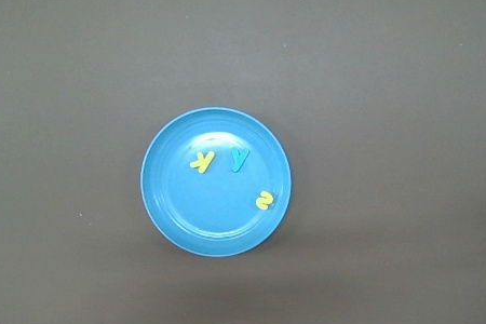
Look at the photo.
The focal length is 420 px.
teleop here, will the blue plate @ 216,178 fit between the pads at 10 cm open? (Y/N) N
